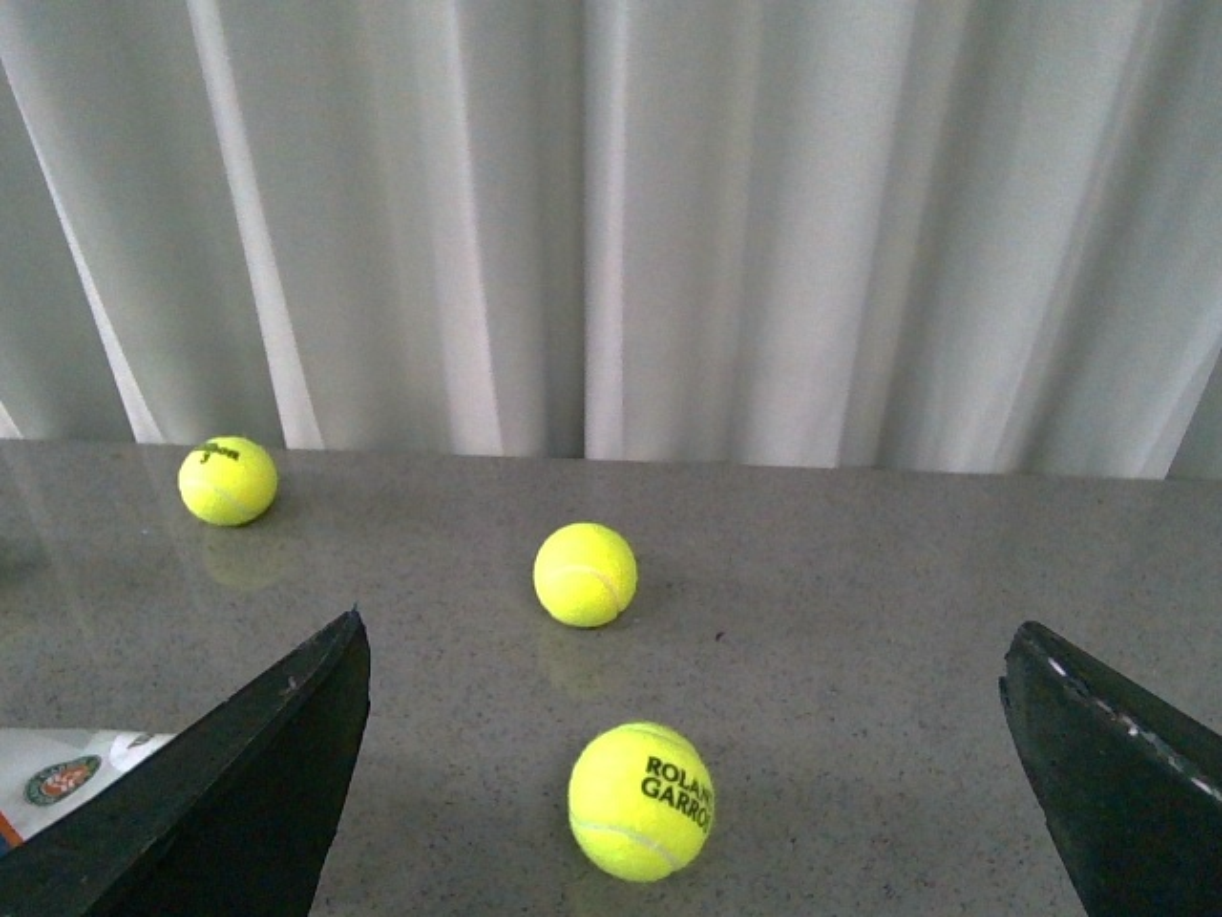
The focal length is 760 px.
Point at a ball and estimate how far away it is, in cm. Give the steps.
Pixel: (642, 803)
Endpoints: (576, 834), (706, 769)
Apparent span = sqrt((706 - 576)**2 + (834 - 769)**2) = 145 px
Actual span ~ 6.4 cm
Distance from the camera = focal length * actual span / apparent span = 760 * 6.4 / 145 = 33.5 cm
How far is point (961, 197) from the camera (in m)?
0.600
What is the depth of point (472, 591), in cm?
53.4
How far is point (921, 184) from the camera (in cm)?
59.2
